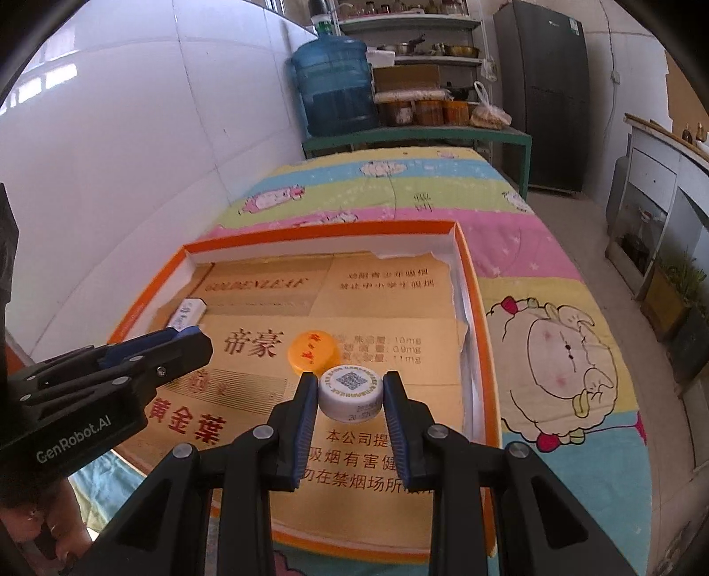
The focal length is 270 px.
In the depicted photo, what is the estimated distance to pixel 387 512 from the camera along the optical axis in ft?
0.329

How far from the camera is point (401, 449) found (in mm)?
77

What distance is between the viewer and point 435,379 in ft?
0.478

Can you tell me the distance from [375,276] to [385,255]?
0.031 metres

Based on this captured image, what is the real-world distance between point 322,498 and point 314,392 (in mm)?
58

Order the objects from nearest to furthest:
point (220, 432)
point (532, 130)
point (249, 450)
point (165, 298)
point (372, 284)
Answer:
point (249, 450), point (220, 432), point (372, 284), point (165, 298), point (532, 130)

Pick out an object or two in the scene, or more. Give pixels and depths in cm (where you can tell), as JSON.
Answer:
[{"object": "big blue water jug", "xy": [334, 86]}, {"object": "bright striped blanket", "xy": [555, 320], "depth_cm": 16.1}, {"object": "orange cap", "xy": [311, 352], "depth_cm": 15.7}, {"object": "white cap", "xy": [352, 394], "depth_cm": 11.2}]

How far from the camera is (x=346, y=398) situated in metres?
0.110

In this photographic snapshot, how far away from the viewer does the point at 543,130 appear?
117.1 centimetres

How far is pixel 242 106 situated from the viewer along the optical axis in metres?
0.468

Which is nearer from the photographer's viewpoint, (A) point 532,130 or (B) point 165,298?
(B) point 165,298

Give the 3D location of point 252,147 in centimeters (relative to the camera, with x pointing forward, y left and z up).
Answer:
(53.9, 23.8, 39.0)

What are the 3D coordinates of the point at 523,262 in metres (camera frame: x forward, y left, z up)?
(0.210, -0.158, 0.043)

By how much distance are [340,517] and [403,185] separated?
40.0cm

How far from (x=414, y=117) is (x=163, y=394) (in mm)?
1027

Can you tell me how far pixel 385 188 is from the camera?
1.216 feet

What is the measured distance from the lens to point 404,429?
8.2 cm

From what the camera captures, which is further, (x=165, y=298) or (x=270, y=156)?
(x=270, y=156)
